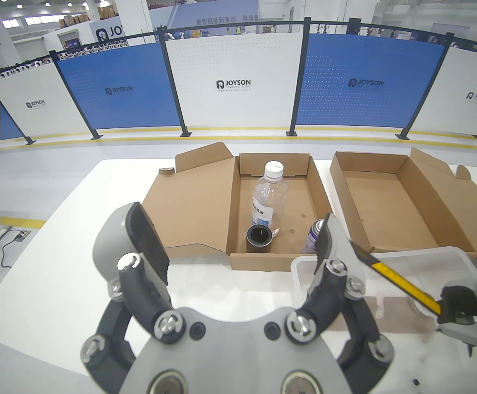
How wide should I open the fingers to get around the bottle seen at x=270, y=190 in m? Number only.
0.06
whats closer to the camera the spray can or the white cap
white cap
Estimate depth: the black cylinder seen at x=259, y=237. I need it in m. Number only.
0.35
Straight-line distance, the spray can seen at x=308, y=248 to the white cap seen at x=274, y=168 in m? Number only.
0.17
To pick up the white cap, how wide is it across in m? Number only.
0.03
